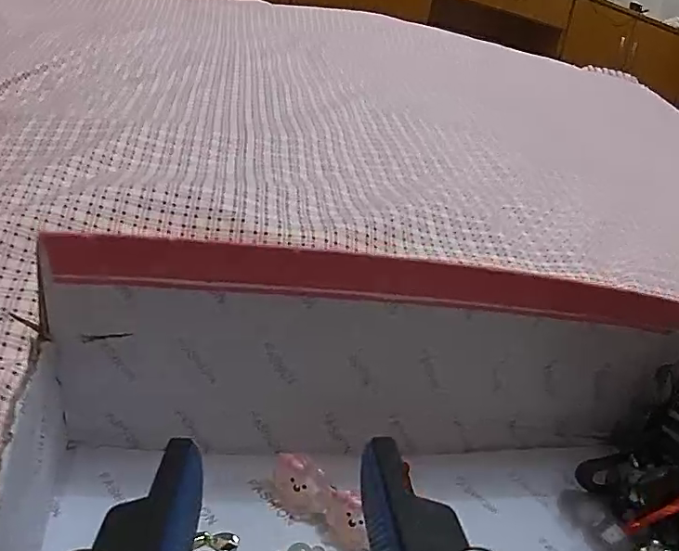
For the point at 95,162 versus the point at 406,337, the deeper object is the point at 95,162.
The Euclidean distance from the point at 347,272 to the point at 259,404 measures 5.2 centimetres.
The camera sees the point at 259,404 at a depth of 17.4 centimetres.
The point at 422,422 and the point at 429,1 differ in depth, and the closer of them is the point at 422,422.
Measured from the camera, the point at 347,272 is 15.5 centimetres away.
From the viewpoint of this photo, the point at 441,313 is 16.8 centimetres away.
